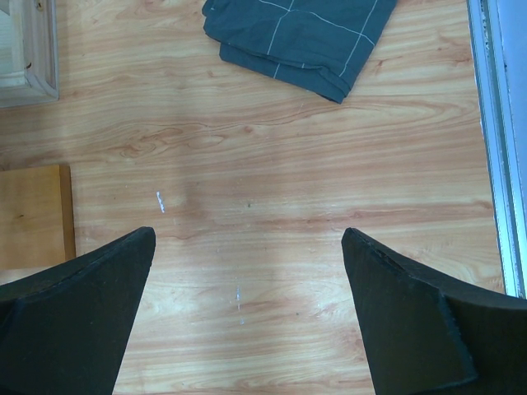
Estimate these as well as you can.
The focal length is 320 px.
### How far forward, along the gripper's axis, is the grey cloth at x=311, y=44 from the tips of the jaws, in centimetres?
26.5 centimetres from the fingertips.

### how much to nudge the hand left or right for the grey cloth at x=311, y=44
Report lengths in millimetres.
My estimate is 61 millimetres right.

